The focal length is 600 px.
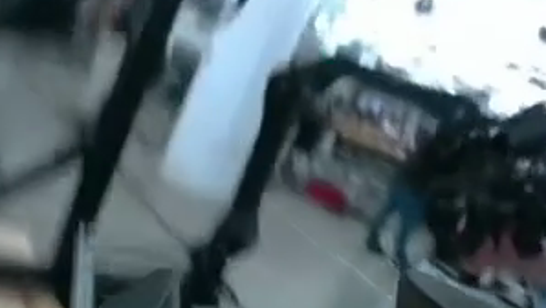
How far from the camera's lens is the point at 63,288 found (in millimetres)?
836

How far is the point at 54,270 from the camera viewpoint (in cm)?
84.5

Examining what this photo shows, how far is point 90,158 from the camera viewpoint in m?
0.77

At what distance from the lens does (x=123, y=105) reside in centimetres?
76.3

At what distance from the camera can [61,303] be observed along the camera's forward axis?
2.727 ft

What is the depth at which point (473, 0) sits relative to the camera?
13.800 ft

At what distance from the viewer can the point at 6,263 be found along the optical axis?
853 mm

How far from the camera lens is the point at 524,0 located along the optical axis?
407.0 centimetres
